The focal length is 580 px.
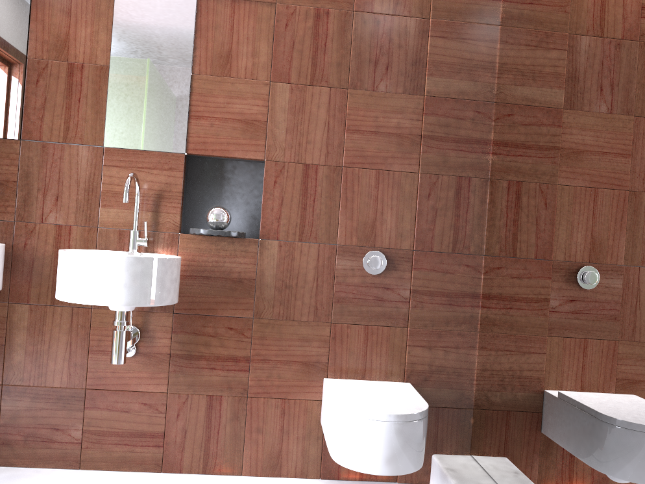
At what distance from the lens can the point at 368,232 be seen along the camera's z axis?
2346mm

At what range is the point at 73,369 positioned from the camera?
2.26m

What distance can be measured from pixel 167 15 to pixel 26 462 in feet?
6.01

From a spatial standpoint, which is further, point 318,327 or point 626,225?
point 318,327

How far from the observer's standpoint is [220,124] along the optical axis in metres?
2.30

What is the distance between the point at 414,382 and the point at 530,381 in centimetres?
58

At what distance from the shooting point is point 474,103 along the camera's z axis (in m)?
2.37

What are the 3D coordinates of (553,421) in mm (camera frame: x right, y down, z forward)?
(688, 536, 1715)

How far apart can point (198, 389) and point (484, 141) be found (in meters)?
1.54

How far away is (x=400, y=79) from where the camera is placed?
7.73ft

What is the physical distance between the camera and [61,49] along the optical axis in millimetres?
2252

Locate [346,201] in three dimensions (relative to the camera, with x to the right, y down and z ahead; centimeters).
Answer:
(10, -16, 234)

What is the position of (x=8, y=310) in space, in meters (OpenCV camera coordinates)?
(-1.22, 0.27, 2.24)

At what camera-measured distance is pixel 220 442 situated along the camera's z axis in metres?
2.30

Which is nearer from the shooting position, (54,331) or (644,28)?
(644,28)

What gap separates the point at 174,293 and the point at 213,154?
0.60 meters

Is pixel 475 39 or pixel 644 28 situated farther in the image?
pixel 475 39

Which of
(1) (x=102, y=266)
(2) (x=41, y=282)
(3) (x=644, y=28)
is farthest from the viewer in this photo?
(2) (x=41, y=282)

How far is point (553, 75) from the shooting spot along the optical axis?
1875mm

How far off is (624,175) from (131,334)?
69.4 inches

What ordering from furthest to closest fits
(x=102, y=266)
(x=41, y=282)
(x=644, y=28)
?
(x=41, y=282), (x=102, y=266), (x=644, y=28)

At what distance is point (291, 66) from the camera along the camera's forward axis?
2.33 meters

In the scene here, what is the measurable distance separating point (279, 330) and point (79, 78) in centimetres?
127
